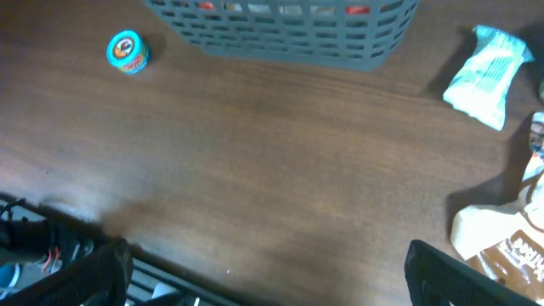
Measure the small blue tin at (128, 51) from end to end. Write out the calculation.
Real size ≈ 6.9 cm
Edge pixels: (115, 65), (141, 39)
Size in pixels = √((141 − 115)² + (65 − 39)²) = 37 px
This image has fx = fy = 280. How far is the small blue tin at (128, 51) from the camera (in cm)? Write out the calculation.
Depth = focal length × real size ÷ size in pixels = 280 × 6.9 ÷ 37 = 52.2 cm
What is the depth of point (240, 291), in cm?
37.1
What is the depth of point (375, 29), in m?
0.30
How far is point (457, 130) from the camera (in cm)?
35.7
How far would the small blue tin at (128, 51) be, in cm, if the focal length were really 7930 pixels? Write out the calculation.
Depth = focal length × real size ÷ size in pixels = 7930 × 6.9 ÷ 37 = 1478.8 cm
